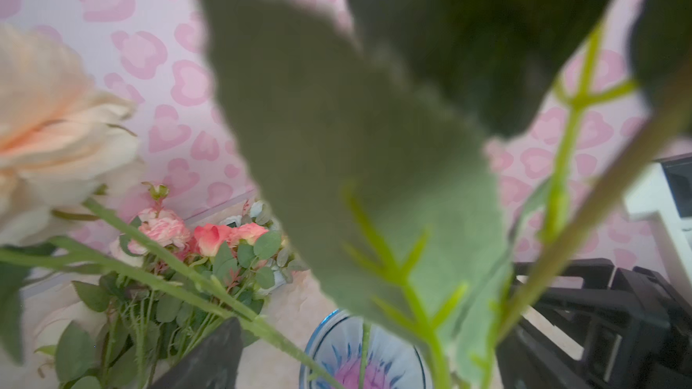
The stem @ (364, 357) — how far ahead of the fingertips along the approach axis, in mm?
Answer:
About 80 millimeters
